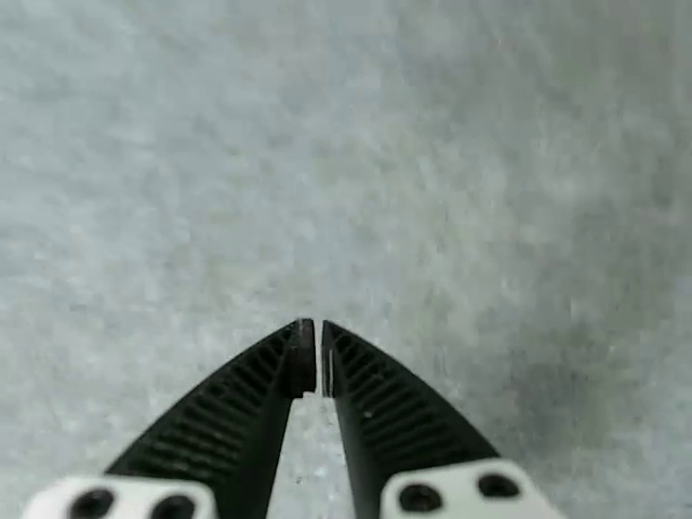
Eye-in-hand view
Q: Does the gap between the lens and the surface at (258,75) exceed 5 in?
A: yes
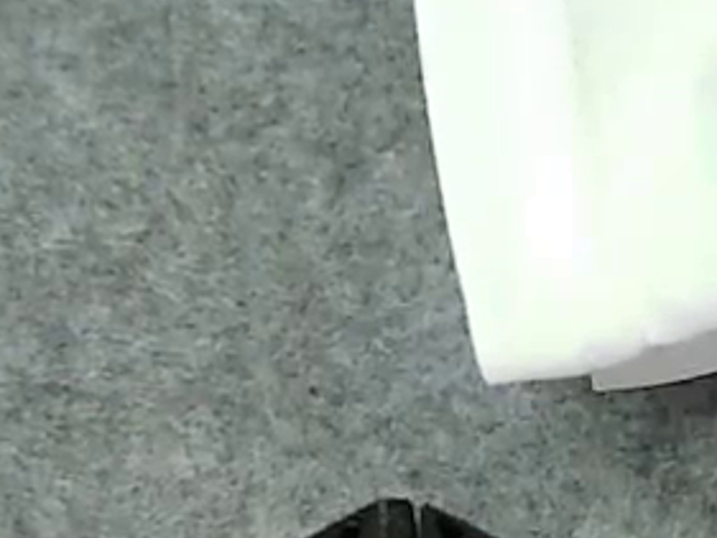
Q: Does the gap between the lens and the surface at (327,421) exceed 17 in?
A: no
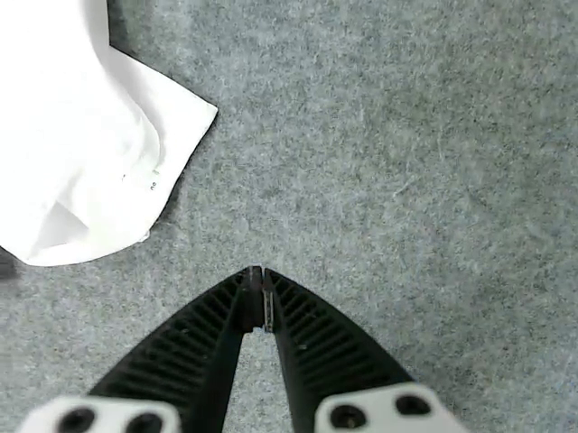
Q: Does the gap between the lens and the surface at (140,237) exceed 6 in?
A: yes
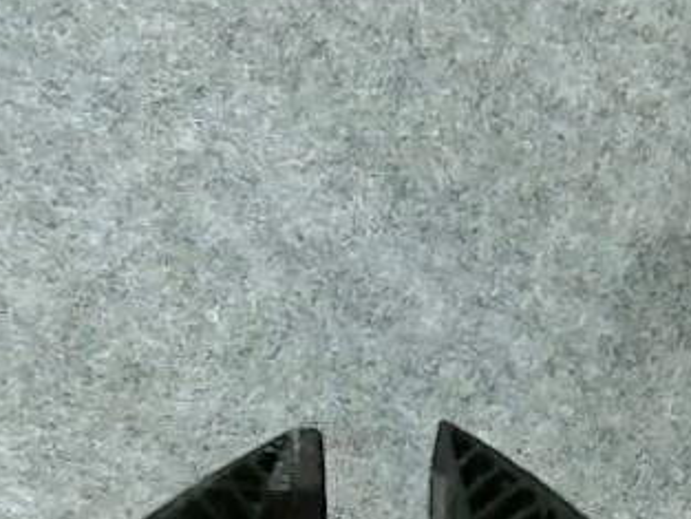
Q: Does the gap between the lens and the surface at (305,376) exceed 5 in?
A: yes
